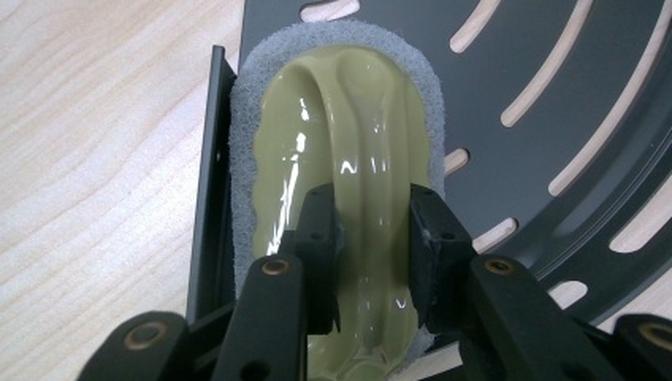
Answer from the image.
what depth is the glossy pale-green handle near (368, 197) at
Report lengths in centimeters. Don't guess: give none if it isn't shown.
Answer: 9.0 centimetres.
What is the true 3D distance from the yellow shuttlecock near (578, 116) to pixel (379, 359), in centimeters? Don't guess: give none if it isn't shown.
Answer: none
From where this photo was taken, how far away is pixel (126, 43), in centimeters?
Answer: I'd say 13.5 centimetres.
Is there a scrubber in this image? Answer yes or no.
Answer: Yes.
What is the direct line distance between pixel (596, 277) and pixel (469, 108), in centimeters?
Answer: Somewhere around 8.9 centimetres.
